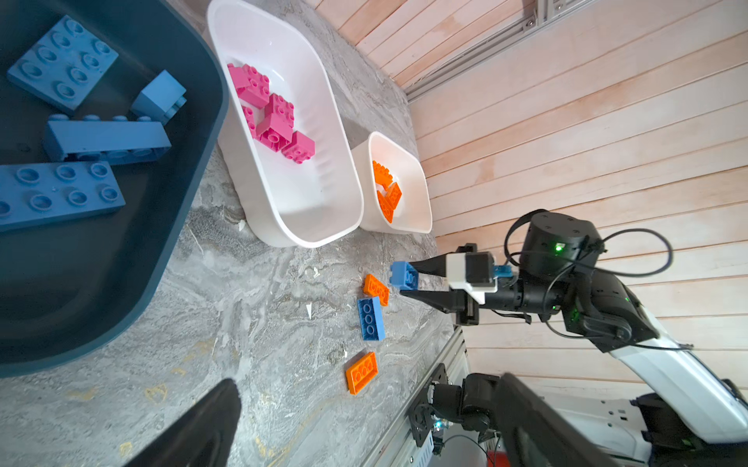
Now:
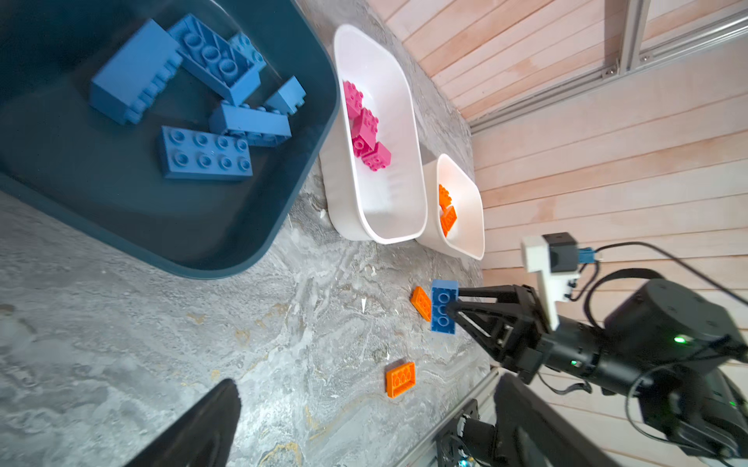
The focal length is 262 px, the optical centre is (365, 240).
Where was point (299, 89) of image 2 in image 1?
[174, 85]
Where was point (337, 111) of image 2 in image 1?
[226, 108]
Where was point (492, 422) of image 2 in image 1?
[459, 379]
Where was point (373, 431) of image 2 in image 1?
[339, 432]
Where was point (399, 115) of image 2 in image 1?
[317, 96]
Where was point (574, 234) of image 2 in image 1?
[514, 190]
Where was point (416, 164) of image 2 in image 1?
[343, 149]
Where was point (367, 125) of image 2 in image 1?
[279, 113]
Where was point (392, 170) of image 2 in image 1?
[320, 159]
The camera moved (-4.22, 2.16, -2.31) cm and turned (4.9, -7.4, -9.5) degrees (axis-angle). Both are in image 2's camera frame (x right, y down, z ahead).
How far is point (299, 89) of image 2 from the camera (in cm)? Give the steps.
Same point in image 1: (174, 85)
Lens distortion: small, but non-square pixels can throw off triangulation
Depth by eye ≈ 27.7 cm
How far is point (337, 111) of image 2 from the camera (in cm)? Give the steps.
Same point in image 1: (226, 108)
Lens distortion: small
Corrected for the turn = (226, 108) rotated by (-4.9, 7.4, 9.5) degrees = (290, 124)
Disparity in x = 290 - 337 = -47 px
Pixels from centre = 290 - 365 = -75 px
Depth = (focal length × move right - pixels from centre × move ahead) / disparity = (262 × (-4.22) - (-75) × (-2.31)) / (-47) = (-1105.64 - 173.25) / (-47) = -1278.89 / (-47) = 27.2 cm
